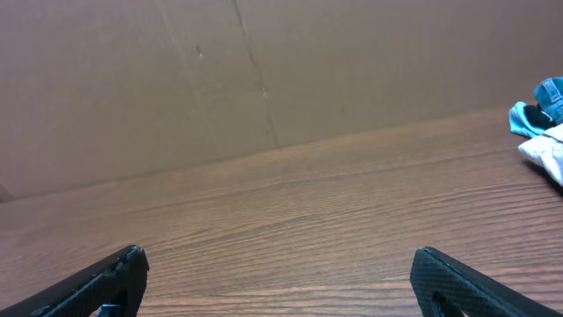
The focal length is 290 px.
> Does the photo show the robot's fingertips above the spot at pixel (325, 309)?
Yes.
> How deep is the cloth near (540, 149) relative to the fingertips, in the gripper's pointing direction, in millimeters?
251 mm.
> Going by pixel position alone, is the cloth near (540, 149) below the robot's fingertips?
No.
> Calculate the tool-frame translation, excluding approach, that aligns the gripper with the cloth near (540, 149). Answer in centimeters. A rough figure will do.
32 cm to the right / 6 cm down.
